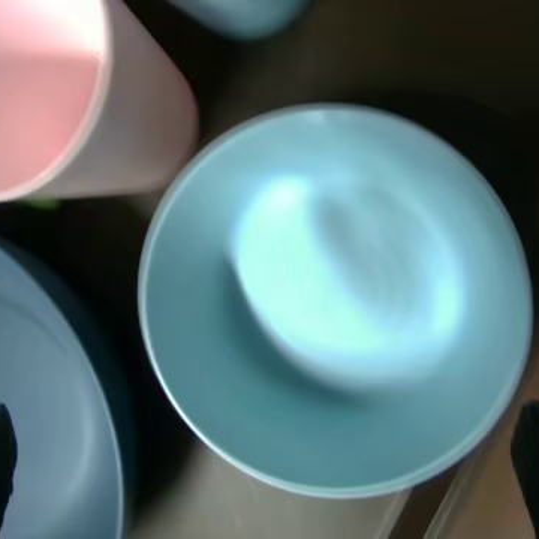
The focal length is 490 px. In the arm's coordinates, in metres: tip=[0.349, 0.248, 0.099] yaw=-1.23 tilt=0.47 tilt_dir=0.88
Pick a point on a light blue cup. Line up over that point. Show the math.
Light blue cup: at (333, 440)
Going straight down, the gripper lands at: (332, 348)
Gap right in the image: about 0.003 m
Gap up in the image: about -0.029 m
Image right, in the arm's axes = (cos(yaw), sin(yaw)) = (cos(-1.23), sin(-1.23)) = (0.334, -0.942)
Image up, in the arm's axes = (-sin(yaw), cos(yaw)) = (0.942, 0.334)
Move = gap right * image right + gap up * image up = 0.003 * (0.334, -0.942) + (-0.029) * (0.942, 0.334) = (-0.026, -0.013) m
Target = tip + move = (0.349, 0.248) + (-0.026, -0.013) = (0.323, 0.235) m
Distance to move = sqrt((-0.026)^2 + (-0.013)^2) = 0.029 m
Lined up before the move (within 0.02 m)? 0.029 >= 0.02, so no
